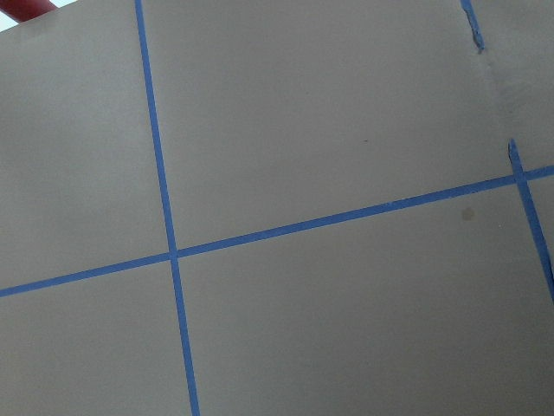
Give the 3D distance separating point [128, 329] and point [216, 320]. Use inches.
They're about 4.6 inches apart.
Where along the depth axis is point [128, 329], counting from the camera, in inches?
19.7 inches from the camera.
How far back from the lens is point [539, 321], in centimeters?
The camera is 39.4 centimeters from point [539, 321].
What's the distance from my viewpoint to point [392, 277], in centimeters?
43.3 centimeters.
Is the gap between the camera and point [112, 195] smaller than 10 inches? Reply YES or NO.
NO
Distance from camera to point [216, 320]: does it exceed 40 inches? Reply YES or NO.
NO
